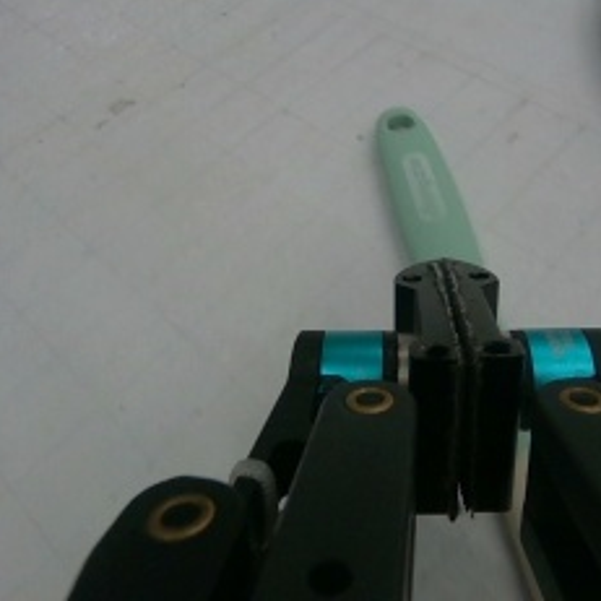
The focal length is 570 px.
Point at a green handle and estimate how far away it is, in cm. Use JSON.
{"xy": [422, 193], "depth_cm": 15.0}
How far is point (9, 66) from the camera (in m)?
0.205
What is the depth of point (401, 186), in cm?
15.4
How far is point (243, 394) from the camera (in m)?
0.128
